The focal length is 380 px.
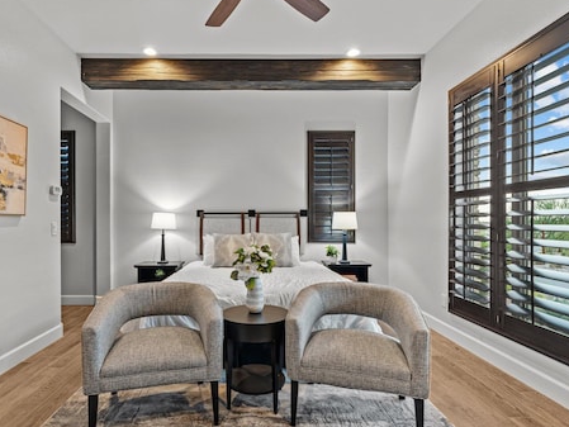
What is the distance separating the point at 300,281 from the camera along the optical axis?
312cm

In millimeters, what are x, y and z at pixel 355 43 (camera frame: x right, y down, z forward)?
(723, -1769, 4179)

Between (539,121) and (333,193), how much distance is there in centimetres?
267

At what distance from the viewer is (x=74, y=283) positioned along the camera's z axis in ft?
16.5

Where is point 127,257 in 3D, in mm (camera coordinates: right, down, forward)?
(-2118, 597, 4951)

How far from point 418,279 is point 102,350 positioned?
369 cm

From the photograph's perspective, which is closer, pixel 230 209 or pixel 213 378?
pixel 213 378

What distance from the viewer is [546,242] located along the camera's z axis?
2.77 m

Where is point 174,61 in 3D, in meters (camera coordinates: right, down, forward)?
(-1.28, -1.75, 4.40)

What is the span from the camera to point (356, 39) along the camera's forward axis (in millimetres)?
4090

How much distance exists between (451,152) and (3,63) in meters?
4.04

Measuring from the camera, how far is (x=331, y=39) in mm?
4051

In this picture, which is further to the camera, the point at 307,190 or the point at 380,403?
the point at 307,190

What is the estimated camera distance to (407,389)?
6.58 ft

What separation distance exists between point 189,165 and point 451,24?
3.28 meters

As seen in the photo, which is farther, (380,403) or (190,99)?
(190,99)

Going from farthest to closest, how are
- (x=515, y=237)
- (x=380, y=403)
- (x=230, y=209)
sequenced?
(x=230, y=209) > (x=515, y=237) > (x=380, y=403)

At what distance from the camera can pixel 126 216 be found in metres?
4.96

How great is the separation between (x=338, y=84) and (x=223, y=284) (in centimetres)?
285

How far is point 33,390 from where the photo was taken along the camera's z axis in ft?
8.21

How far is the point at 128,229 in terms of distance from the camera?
496 centimetres

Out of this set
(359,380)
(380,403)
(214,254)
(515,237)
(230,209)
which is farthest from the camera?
(230,209)

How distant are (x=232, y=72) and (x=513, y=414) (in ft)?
13.3
